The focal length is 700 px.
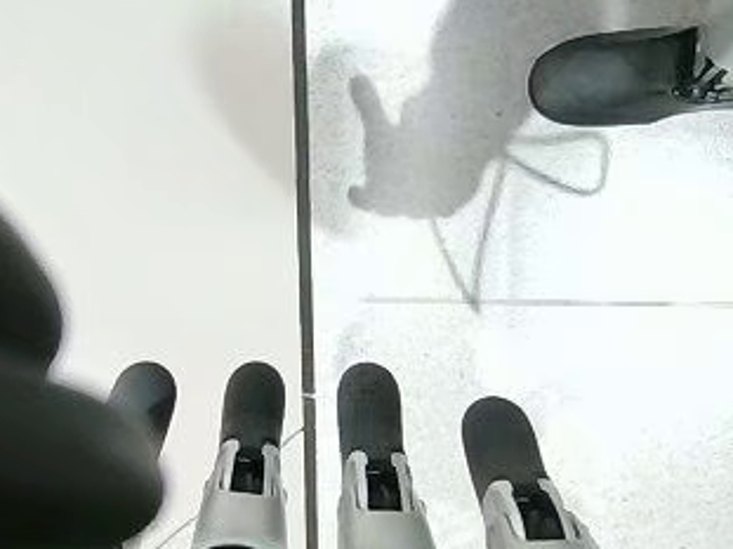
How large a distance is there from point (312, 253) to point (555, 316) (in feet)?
0.70

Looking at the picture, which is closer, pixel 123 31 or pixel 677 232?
pixel 123 31

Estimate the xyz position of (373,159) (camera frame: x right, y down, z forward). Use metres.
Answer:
(0.004, -0.097, 0.633)

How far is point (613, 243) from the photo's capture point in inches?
23.70

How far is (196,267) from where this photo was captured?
0.42m

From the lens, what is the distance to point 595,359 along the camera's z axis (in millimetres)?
611

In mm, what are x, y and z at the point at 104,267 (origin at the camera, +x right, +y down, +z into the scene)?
(-129, -5, 334)

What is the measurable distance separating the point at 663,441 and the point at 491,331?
0.16 meters

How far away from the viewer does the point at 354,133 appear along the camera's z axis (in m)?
0.63

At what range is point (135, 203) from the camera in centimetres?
36.1

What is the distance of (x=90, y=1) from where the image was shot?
33.1cm

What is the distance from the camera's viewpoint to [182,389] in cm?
40.1

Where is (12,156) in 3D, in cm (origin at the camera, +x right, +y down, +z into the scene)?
(-14.5, -5.0, 27.8)

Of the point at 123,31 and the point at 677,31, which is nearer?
the point at 123,31

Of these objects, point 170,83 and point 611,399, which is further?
point 611,399

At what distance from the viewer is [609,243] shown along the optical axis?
1.978 ft

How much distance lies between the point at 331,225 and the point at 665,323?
0.28 meters

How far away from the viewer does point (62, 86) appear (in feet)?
1.02

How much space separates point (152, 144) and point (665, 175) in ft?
1.31

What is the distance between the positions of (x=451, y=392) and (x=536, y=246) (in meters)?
0.14

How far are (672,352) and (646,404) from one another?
45 millimetres
